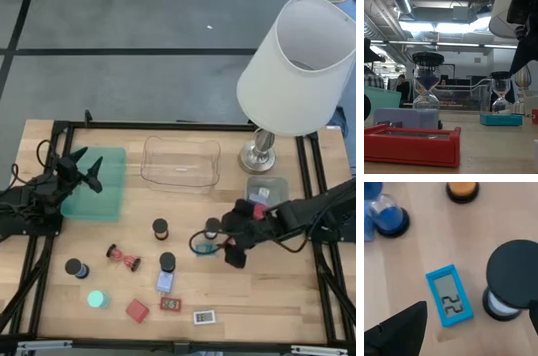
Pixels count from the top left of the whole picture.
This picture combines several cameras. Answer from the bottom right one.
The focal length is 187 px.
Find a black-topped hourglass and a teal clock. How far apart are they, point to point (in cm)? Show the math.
Black-topped hourglass: at (522, 275), depth ≈ 11.8 cm
Teal clock: at (448, 304), depth ≈ 20.2 cm
Difference across the image ≈ 6.1 cm
Depth difference = 20.2 − 11.8 = 8.4 cm
Straight-line distance = √(difference across the image² + depth difference²) = √(6.1² + 8.4²) = 10.4 cm
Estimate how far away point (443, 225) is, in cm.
24.5
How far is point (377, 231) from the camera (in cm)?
24.5
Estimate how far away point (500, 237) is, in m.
0.235
